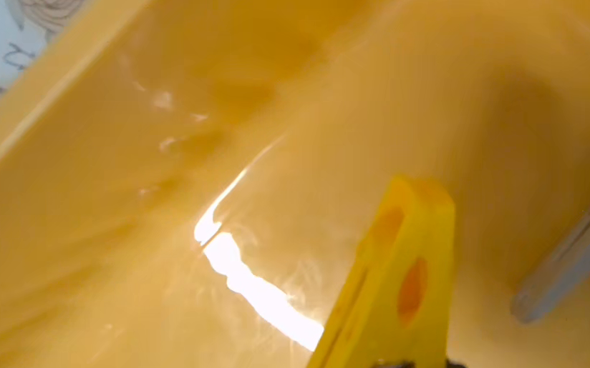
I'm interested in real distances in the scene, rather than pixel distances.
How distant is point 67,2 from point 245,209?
0.07m

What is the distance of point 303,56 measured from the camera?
0.12 metres

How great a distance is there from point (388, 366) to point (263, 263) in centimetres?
5.3

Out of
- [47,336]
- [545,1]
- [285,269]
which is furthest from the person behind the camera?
[47,336]

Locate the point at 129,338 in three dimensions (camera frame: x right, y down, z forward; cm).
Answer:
(-4.1, 3.8, 15.4)

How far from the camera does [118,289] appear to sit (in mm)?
152

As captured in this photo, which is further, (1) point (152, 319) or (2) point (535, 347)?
(1) point (152, 319)

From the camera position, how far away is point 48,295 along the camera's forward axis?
0.15 metres

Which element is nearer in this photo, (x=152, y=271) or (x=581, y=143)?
(x=581, y=143)

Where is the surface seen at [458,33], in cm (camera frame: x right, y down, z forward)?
(4.0, -3.5, 11.1)

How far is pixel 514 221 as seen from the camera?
0.12 metres

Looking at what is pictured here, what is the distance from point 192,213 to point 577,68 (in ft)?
0.35

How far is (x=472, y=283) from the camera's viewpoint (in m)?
0.12

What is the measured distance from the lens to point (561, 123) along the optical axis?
108 mm

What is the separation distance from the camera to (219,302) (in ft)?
0.47

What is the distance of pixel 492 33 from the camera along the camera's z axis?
10.8 centimetres

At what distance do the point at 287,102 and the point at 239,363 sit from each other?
6.7 centimetres

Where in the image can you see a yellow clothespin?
[381,321]
